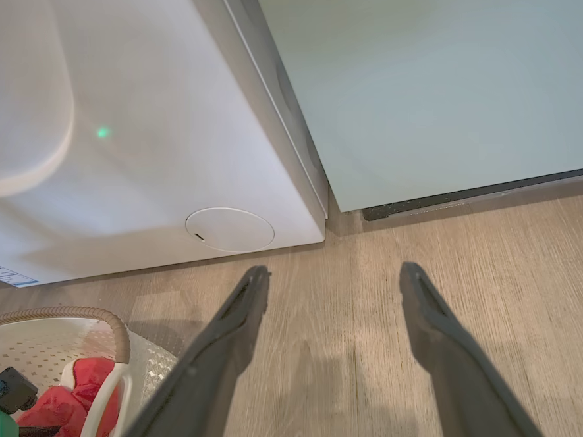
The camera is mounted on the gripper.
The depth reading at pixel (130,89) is 10.1 in.
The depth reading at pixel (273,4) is 7.9 in.
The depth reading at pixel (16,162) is 14.2 in.
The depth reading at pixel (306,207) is 15.0 in.
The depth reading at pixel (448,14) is 7.7 in.
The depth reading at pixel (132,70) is 9.5 in.
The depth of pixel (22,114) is 12.1 in.
